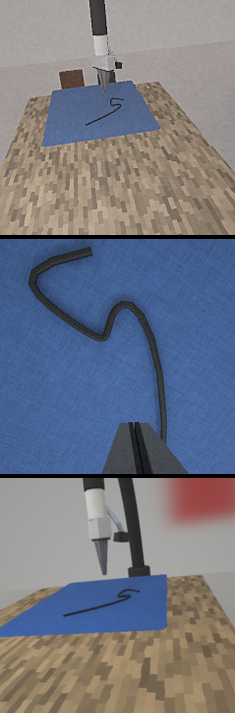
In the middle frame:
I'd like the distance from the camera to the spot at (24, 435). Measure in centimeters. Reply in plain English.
Relative to the camera, the spot at (24, 435) sits at a depth of 16.6 cm.
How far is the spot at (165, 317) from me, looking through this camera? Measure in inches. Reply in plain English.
The depth of the spot at (165, 317) is 5.5 in.
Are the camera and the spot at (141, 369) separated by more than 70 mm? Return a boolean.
True
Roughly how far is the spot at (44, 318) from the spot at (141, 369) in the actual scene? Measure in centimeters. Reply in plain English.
The straight-line distance between the spot at (44, 318) and the spot at (141, 369) is 9.1 cm.
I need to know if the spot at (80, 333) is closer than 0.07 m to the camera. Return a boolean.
False
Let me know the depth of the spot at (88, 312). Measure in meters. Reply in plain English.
From the lens, the spot at (88, 312) is about 0.137 m away.
